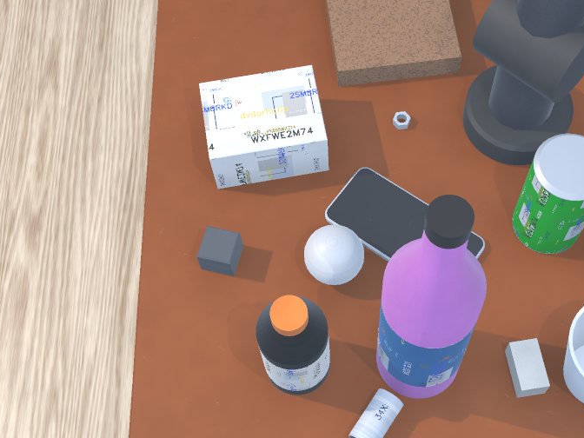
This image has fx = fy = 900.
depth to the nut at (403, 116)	0.939 m.
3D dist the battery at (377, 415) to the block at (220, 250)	0.212 m.
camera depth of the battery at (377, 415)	0.784 m.
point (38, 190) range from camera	2.013 m.
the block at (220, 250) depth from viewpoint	0.853 m.
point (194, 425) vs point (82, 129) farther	Point (82, 129).
